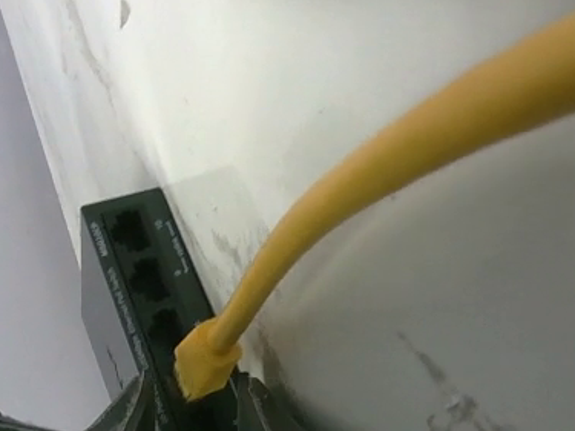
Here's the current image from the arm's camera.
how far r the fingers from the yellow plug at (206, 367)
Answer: Approx. 1.2 centimeters.
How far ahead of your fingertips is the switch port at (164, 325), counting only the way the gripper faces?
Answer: Approx. 2.2 centimeters.
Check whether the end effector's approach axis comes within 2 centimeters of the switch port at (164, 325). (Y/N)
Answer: Y.
